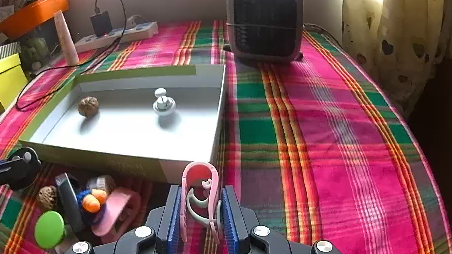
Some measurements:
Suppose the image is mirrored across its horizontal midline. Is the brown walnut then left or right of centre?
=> Left.
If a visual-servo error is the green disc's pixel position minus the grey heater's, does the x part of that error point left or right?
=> Left.
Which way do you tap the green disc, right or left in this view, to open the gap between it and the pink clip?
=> Left.
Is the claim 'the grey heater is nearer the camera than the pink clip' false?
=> Yes.
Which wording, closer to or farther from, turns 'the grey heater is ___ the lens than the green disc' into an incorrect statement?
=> Closer to.
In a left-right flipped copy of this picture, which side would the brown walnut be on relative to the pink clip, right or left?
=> Right.
